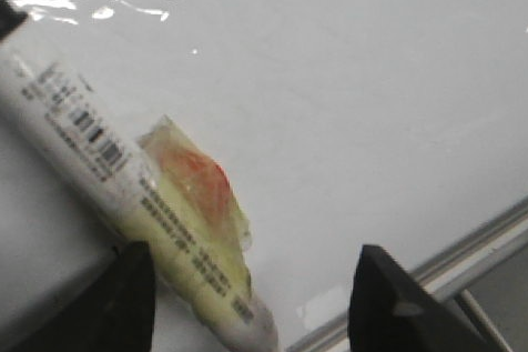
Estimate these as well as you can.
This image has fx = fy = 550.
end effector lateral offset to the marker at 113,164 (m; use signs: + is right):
-0.03
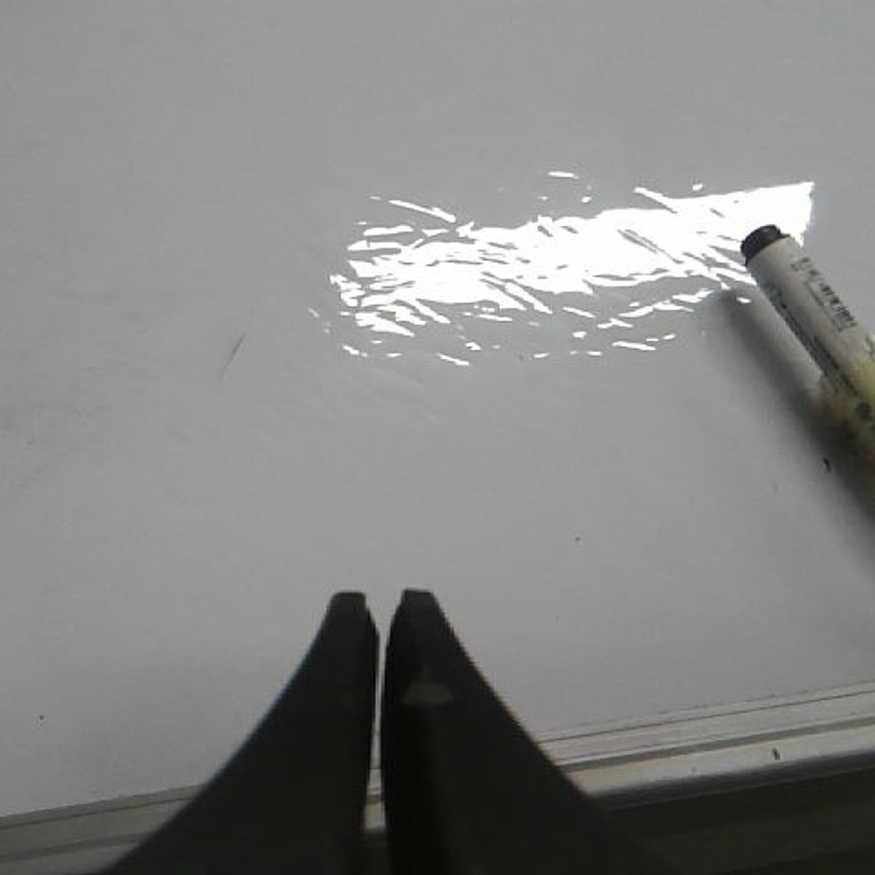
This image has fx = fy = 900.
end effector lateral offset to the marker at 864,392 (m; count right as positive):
0.14
